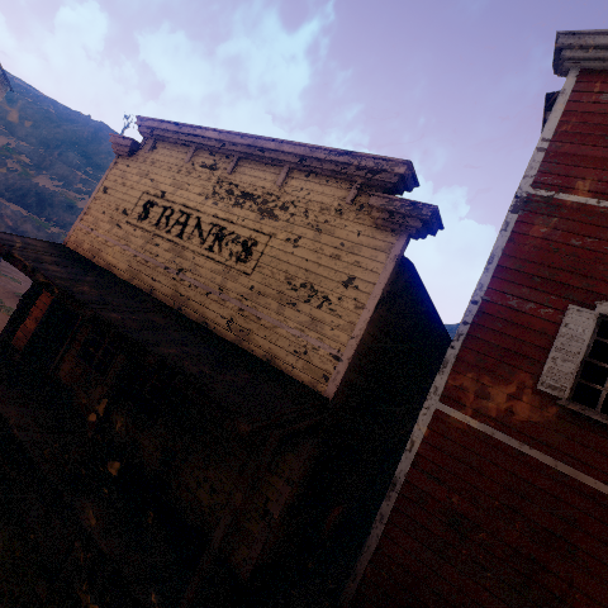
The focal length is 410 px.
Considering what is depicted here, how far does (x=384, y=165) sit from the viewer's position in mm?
7948

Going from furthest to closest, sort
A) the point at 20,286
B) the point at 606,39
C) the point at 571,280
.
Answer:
1. the point at 20,286
2. the point at 606,39
3. the point at 571,280

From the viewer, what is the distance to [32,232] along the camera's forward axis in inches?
1384

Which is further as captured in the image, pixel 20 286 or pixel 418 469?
pixel 20 286

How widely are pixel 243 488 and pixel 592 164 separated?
7.45 metres

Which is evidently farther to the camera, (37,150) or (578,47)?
(37,150)

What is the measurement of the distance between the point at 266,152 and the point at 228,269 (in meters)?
3.01

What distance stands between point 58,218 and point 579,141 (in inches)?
1760

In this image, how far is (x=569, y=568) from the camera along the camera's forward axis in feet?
18.6

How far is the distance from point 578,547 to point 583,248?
415 cm

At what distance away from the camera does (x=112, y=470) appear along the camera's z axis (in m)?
8.09

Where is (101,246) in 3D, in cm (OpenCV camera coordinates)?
(-593, -171, 1139)

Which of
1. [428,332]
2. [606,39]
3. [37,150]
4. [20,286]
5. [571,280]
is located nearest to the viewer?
[571,280]

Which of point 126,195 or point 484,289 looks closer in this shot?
point 484,289

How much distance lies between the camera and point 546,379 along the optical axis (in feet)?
20.5

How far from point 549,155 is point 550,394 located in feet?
13.4

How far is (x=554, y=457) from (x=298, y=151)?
23.8 feet

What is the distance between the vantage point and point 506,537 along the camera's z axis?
5.99m

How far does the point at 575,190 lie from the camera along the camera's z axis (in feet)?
22.4

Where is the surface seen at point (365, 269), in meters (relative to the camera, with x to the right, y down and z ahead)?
(1.15, -0.71, 7.84)

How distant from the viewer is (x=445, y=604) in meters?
6.07

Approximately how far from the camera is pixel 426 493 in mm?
6522

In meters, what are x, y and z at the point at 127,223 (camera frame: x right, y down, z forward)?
(-5.12, -2.35, 11.23)
